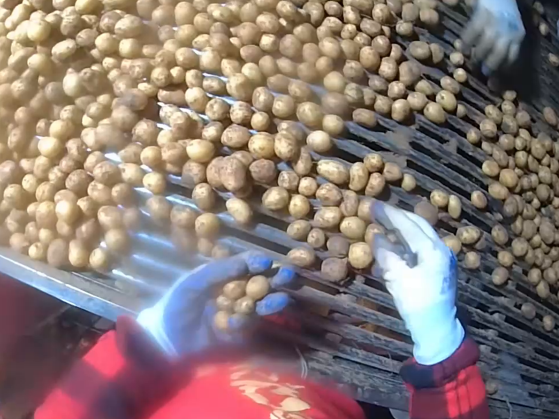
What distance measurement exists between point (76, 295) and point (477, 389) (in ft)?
1.622

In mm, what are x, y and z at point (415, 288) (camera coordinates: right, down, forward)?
(136, 71, 324)

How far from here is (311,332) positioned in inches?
20.08

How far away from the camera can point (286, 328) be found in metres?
0.493

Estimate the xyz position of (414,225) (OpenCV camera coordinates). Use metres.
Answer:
(0.136, 0.012, 0.339)

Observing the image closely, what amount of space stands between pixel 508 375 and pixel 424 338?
426mm

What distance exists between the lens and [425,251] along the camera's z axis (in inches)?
12.64

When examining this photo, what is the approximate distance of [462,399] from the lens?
0.289 m

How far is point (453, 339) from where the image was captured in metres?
0.308

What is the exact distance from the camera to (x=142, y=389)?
0.988ft

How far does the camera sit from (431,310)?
0.311 m

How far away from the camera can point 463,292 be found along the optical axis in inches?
20.94

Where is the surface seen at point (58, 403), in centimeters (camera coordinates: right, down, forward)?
(-21.5, 19.4, 26.5)

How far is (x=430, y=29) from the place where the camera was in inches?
19.89
